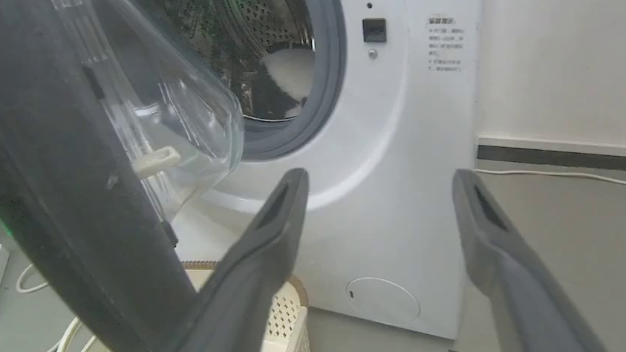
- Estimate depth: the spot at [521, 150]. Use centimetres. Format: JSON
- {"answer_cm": 83.2}
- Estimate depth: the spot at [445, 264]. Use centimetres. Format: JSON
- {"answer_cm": 43.9}
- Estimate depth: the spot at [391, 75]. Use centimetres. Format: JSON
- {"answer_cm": 34.3}
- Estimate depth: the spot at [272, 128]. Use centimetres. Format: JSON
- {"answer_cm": 51.2}
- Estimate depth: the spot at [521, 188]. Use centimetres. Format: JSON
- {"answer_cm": 79.8}
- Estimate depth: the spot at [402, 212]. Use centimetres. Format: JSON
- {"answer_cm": 41.7}
